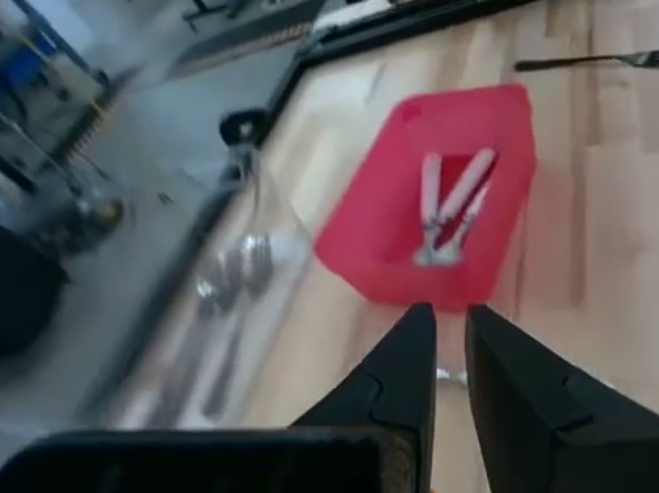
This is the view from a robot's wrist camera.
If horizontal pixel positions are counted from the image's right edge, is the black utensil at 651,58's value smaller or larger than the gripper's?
Smaller.
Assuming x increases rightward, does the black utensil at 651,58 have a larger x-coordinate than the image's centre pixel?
Yes.
